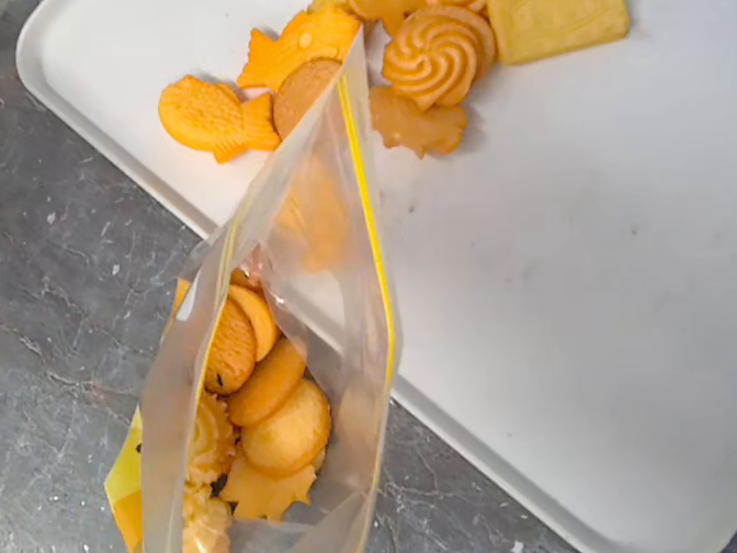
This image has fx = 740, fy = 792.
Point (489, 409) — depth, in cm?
32.6
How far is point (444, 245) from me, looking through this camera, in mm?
345
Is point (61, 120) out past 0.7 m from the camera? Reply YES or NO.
NO
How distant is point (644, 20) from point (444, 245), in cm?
13.3
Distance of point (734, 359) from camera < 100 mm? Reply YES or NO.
NO
